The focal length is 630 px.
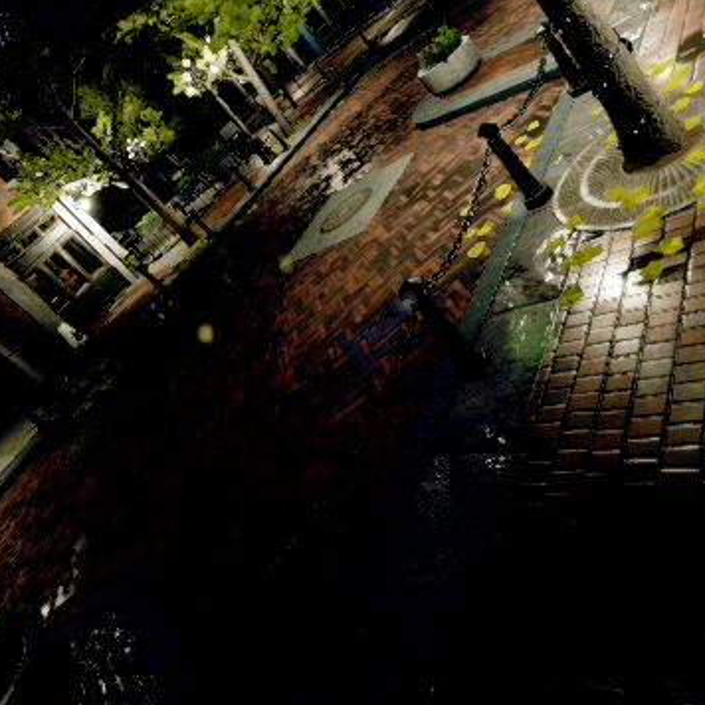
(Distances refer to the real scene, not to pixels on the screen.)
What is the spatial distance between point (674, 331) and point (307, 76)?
34.4 meters

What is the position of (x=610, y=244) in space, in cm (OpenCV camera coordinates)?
(184, -80, 449)

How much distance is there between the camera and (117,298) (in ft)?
60.9

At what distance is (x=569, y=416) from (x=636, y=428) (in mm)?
421

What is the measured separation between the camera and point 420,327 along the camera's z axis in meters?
5.73

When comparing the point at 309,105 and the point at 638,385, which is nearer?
the point at 638,385

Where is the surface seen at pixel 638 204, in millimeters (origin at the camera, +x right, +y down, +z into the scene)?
(2066, -1092, 4526)

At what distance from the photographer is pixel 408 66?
1544 cm

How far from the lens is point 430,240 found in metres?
6.92

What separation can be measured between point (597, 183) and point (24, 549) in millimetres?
8270

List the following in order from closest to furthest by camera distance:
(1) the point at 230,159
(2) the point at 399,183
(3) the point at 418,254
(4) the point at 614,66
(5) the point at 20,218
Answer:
(4) the point at 614,66 → (3) the point at 418,254 → (2) the point at 399,183 → (5) the point at 20,218 → (1) the point at 230,159

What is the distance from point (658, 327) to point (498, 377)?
40.9 inches

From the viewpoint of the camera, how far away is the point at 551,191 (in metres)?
5.47

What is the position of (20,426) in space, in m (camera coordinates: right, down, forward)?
(-7.43, 1.56, 14.31)

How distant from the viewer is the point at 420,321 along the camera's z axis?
5809mm

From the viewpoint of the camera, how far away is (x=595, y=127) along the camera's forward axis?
19.2ft

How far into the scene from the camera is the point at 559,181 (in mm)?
5566

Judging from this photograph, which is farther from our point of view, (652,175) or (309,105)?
(309,105)

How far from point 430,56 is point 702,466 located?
28.5 ft

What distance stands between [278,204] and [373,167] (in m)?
3.69

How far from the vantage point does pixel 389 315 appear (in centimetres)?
632

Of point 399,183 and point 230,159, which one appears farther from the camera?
point 230,159

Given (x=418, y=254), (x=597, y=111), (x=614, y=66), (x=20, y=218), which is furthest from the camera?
(x=20, y=218)
